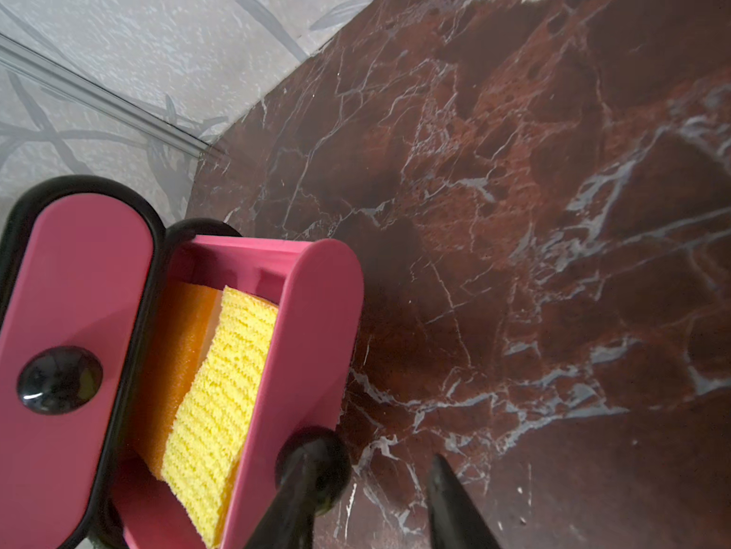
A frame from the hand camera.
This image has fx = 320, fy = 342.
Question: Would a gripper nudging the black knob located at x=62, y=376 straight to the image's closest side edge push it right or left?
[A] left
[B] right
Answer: A

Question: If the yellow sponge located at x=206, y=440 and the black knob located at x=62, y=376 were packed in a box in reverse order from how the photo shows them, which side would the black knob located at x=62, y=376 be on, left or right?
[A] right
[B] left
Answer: A

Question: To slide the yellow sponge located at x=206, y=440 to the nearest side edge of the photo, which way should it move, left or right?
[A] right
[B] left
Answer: B

